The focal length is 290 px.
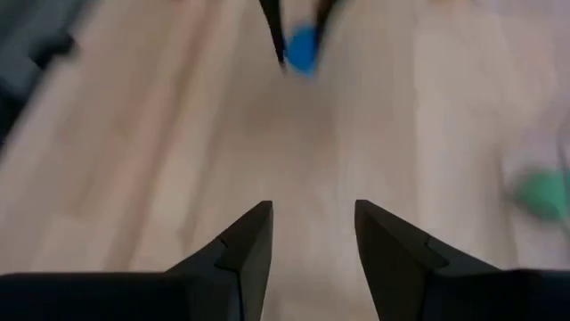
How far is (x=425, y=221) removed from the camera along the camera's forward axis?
0.768 feet

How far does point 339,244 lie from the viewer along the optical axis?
233mm

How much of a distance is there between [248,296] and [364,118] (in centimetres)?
23.9

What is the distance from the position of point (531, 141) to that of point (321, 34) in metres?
0.21

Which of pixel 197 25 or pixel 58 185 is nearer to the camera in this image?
pixel 58 185

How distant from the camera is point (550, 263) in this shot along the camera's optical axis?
21.2 cm

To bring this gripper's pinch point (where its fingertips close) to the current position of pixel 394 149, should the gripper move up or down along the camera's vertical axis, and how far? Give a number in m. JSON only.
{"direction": "up", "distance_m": 0.031}

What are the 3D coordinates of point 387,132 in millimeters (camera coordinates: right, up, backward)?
(94, 29, -270)

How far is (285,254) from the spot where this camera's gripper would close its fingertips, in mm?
137

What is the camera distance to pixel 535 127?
25.8 cm

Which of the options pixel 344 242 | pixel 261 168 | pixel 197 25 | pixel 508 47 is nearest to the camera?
pixel 344 242

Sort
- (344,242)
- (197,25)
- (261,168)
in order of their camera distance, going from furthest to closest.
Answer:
1. (197,25)
2. (261,168)
3. (344,242)

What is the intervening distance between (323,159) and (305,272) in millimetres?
99

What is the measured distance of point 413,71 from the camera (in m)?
0.29

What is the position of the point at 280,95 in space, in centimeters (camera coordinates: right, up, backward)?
(-0.7, 6.9, -29.8)

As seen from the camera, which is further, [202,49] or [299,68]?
[202,49]

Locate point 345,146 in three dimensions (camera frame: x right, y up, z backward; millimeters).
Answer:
(54, 15, -268)

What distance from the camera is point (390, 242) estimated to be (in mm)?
76

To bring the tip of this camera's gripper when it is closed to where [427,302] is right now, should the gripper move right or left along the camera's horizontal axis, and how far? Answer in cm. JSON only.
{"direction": "right", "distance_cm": 1.9}

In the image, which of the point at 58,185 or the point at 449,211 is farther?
the point at 58,185

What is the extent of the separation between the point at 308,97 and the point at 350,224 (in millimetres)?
133

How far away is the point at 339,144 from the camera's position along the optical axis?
0.27 m

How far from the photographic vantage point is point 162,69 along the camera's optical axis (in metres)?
0.33

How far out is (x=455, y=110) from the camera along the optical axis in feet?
0.90

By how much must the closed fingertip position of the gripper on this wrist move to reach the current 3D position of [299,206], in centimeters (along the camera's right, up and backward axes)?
(0.0, -1.8, -14.0)

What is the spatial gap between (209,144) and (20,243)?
0.19 m

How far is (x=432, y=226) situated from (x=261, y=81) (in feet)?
0.70
